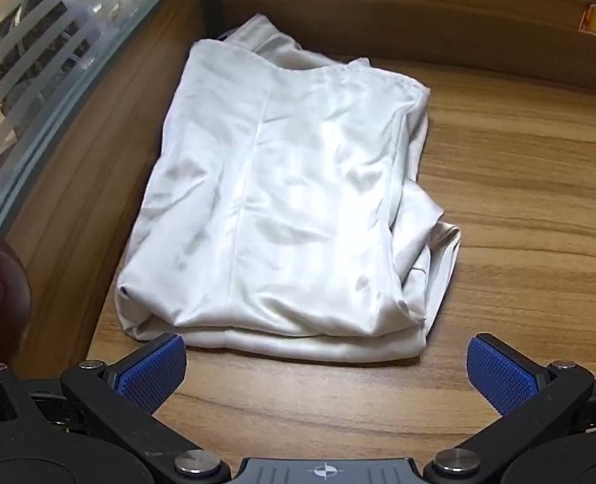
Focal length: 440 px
What's the depth to pixel [140, 29]? Report lengths in inches. Digits only.
13.3

Give the depth of pixel [486, 281] relative to the camera. Report lengths in inches. Digits only.
12.7

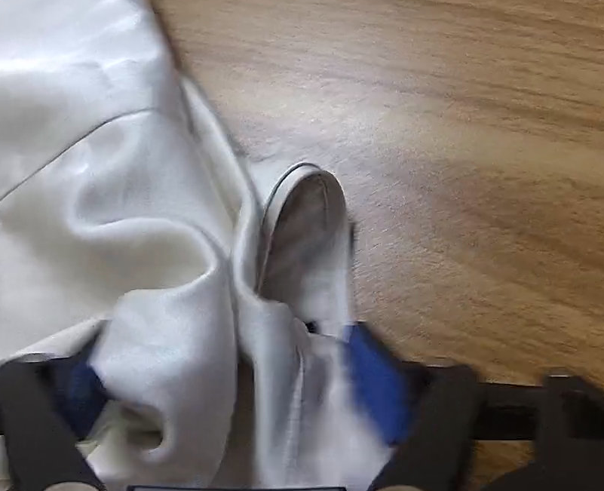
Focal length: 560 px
What's the depth to pixel [491, 21]? Report lengths in inches. Digits only.
7.8

Give the depth of pixel [265, 29] relative to the camera. Report lengths in inches. Digits only.
8.8

